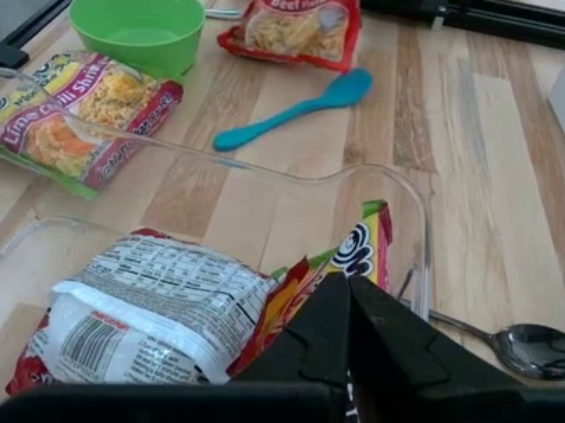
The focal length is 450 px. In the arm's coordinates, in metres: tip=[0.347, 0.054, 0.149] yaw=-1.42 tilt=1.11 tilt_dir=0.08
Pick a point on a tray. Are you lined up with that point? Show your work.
Tray: pixel (411, 244)
Going straight down, the gripper lands: below the picture
Gap right in the picture ≈ 0.090 m
Gap up in the picture ≈ 0.150 m
Picture right, in the arm's axes = (cos(yaw), sin(yaw)) = (cos(-1.42), sin(-1.42)) = (0.150, -0.989)
Picture up, in the arm's axes = (-sin(yaw), cos(yaw)) = (0.989, 0.150)
Move = gap right × picture right + gap up × picture up = 0.090 × (0.150, -0.989) + 0.150 × (0.989, 0.150) = (0.162, -0.067) m
New position = tip + move = (0.347, 0.054) + (0.162, -0.067) = (0.509, -0.013) m
Distance to move = √(0.162² + (-0.067)²) = 0.175 m
Lined up (within 0.02 m)? 0.175 ≥ 0.02, so no
